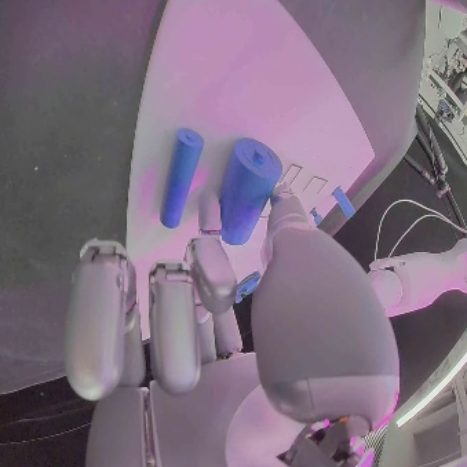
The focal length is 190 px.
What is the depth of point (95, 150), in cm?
6.8
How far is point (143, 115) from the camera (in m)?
0.07
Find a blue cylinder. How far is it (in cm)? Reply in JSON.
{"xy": [189, 145], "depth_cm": 8.0}
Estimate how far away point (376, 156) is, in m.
0.31
